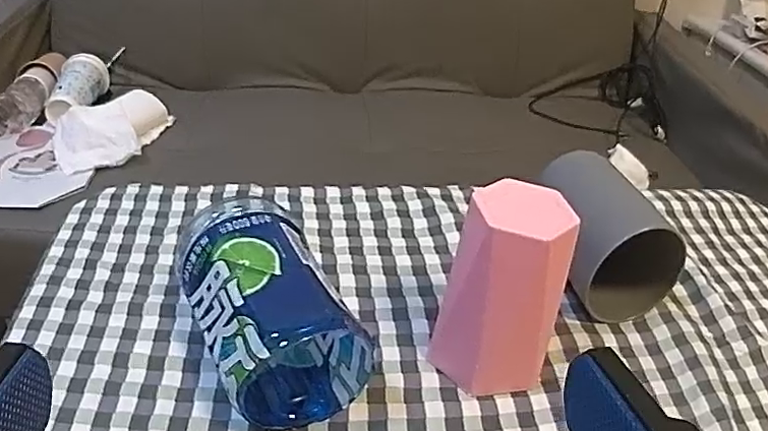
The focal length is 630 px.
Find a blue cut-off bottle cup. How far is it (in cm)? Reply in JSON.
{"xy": [275, 311], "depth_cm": 25.7}
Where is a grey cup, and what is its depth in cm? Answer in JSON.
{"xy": [612, 237], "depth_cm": 31.2}
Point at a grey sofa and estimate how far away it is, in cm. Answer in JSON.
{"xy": [331, 47], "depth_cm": 113.4}
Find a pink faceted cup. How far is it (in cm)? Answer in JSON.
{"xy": [500, 291], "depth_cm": 26.7}
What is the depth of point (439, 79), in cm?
115.1
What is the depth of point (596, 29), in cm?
111.4
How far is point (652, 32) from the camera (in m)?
1.070
